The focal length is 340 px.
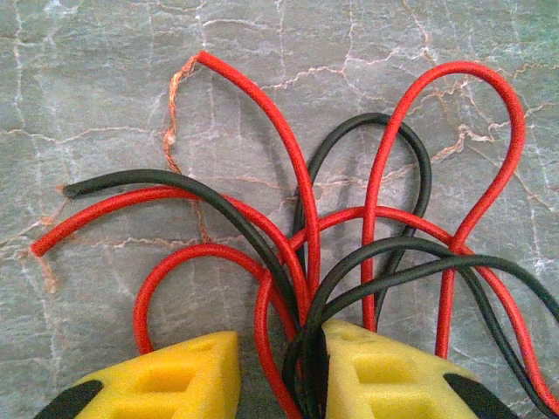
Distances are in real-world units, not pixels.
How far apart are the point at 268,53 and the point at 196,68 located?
2.1 cm

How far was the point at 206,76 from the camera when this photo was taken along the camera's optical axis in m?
0.094

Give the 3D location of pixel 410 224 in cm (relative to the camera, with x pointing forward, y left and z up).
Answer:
(10.3, -4.1, -0.4)

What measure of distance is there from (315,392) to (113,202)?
2.75 inches

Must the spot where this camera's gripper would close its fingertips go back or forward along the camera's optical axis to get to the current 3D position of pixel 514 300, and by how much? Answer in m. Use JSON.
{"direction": "forward", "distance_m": 0.022}

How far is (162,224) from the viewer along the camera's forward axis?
90 mm

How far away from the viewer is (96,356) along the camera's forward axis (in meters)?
0.085

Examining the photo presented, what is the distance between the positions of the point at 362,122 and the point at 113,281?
82 millimetres

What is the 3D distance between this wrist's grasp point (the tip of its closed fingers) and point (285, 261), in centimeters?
2.2

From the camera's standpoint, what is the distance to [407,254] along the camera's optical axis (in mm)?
106

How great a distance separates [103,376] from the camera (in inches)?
2.51

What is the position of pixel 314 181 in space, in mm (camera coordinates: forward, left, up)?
(100, -12, 9)

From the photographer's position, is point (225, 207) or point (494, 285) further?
point (494, 285)

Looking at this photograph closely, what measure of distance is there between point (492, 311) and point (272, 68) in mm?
102

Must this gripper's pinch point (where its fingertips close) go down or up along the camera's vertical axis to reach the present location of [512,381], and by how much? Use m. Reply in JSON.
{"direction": "down", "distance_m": 0.022}

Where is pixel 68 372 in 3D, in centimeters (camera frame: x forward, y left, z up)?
(8.3, 5.1, -4.0)

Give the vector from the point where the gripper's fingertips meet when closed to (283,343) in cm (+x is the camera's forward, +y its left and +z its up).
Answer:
(0.2, -0.1, -0.3)

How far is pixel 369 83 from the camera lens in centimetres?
10.6

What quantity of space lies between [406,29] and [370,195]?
58 mm

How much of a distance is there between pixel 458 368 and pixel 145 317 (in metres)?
0.071

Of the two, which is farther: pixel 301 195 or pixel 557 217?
pixel 557 217

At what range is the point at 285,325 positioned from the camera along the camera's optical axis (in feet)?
0.302

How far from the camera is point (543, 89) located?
0.122 meters

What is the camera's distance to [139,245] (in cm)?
8.8
